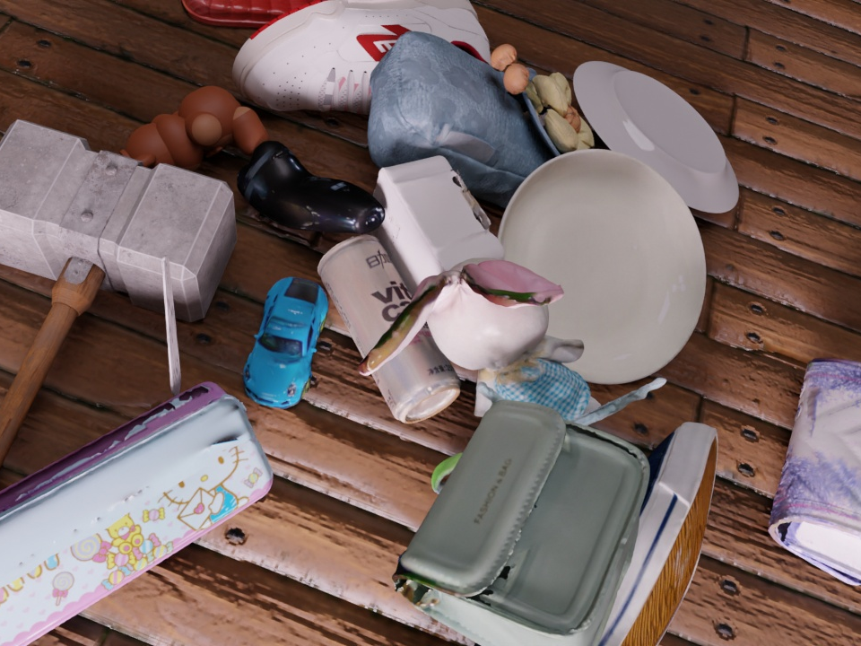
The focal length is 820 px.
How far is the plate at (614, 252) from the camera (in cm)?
64.4
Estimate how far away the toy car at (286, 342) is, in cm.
59.7
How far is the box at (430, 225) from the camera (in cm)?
62.5
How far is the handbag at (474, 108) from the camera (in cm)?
66.8
